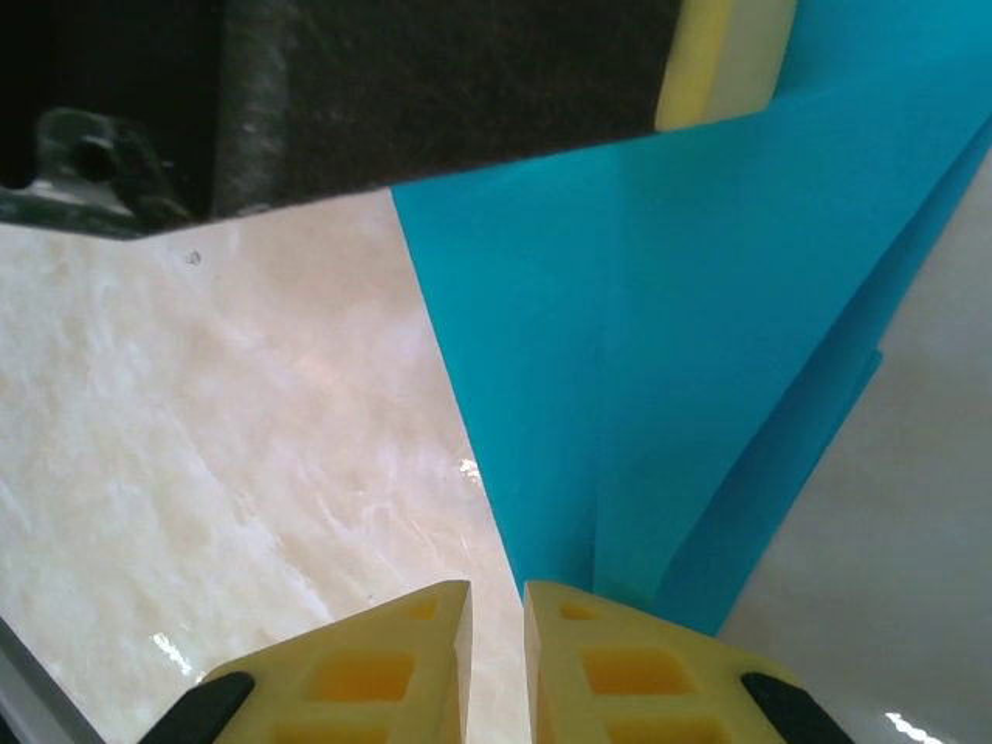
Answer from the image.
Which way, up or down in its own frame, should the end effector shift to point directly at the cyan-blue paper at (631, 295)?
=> Up
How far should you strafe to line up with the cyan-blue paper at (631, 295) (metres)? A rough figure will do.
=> 0.02 metres to the right
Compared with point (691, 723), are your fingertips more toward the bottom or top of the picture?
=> Top
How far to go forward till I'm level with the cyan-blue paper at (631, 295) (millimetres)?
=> About 23 millimetres
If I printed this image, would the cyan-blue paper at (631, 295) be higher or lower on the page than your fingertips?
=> Higher
